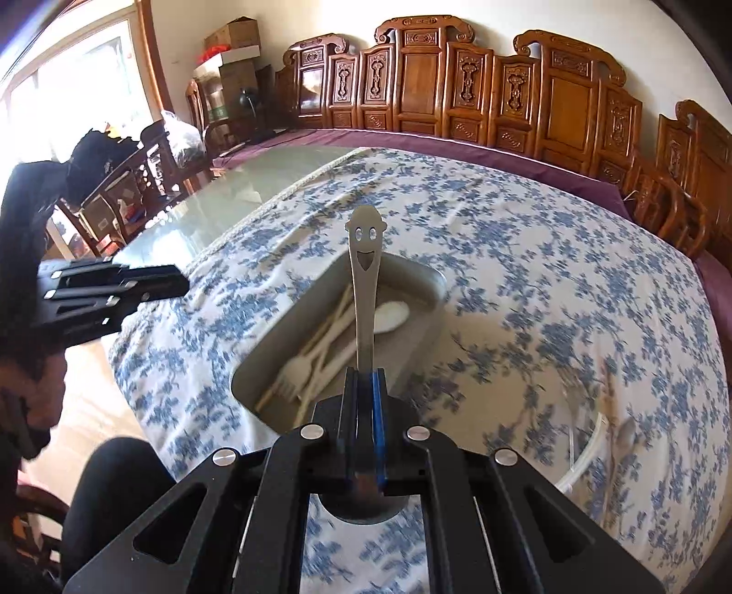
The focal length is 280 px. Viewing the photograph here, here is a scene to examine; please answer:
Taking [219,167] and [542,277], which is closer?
[542,277]

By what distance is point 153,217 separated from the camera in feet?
3.08

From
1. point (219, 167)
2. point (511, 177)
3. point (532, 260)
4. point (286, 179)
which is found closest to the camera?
point (532, 260)

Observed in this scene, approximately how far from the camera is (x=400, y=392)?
0.818 ft

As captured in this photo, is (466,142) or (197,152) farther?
(197,152)

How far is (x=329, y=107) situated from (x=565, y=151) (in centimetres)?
129.1

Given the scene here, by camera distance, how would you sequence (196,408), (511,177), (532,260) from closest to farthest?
(196,408) → (532,260) → (511,177)

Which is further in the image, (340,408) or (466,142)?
(466,142)

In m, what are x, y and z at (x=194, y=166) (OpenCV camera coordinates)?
(-1.085, -0.908, 1.393)

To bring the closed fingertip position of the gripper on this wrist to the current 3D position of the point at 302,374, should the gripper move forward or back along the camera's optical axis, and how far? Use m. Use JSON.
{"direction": "forward", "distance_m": 0.135}

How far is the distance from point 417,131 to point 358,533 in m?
1.49

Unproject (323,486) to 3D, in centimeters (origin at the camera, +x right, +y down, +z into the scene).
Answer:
(-1.1, 5.0, 6.7)

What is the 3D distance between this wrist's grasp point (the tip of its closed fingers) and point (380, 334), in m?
0.17

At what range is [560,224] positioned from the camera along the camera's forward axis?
0.41m

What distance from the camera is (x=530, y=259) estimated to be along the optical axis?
0.35m

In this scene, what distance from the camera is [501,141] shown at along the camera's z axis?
984 millimetres

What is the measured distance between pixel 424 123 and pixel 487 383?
133.0 cm

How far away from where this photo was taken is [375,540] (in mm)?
167

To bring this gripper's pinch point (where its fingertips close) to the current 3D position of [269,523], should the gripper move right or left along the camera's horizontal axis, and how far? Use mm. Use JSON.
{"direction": "left", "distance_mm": 22}

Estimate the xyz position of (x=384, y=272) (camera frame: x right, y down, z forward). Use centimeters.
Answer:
(2.3, -4.2, 32.4)

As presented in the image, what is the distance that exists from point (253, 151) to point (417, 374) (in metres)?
1.50

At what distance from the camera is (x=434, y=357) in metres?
0.28

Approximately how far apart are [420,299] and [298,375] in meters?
0.16

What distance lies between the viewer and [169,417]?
24.9 centimetres

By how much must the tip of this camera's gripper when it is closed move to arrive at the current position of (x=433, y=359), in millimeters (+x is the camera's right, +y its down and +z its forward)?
(68, 14, 145)

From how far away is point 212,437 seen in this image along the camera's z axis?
0.23 metres

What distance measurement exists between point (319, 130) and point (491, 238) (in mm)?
1450
